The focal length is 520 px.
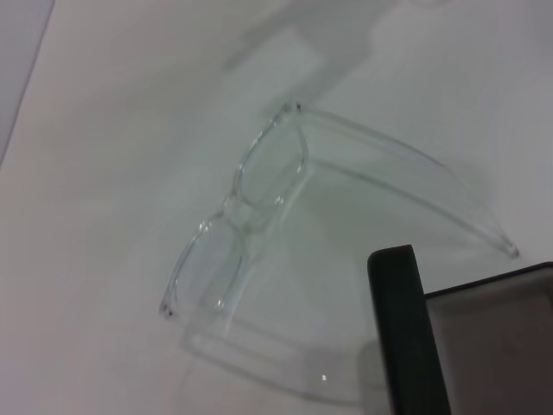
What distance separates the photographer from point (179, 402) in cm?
31.2

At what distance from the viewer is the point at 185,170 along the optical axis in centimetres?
39.1

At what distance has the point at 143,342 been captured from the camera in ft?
1.115

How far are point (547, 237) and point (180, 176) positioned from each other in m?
0.243

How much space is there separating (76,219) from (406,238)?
0.259 m

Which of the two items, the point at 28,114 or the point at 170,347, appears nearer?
the point at 170,347

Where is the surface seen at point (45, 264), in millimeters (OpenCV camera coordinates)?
(-174, 43, 409)

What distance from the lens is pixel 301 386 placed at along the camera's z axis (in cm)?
28.7

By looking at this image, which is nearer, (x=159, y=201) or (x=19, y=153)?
(x=159, y=201)

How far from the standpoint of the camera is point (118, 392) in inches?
13.05

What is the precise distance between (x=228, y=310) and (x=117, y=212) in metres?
0.133

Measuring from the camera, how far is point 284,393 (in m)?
0.289

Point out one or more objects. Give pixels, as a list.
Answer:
- case [407, 328]
- glasses [258, 217]

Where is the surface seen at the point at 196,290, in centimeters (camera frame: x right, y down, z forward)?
(-4.8, 5.3, 34.1)

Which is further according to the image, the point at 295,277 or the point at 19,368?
the point at 19,368

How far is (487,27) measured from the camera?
33.7 cm

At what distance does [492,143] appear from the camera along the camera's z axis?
0.303 metres

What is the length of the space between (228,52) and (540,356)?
0.312 metres
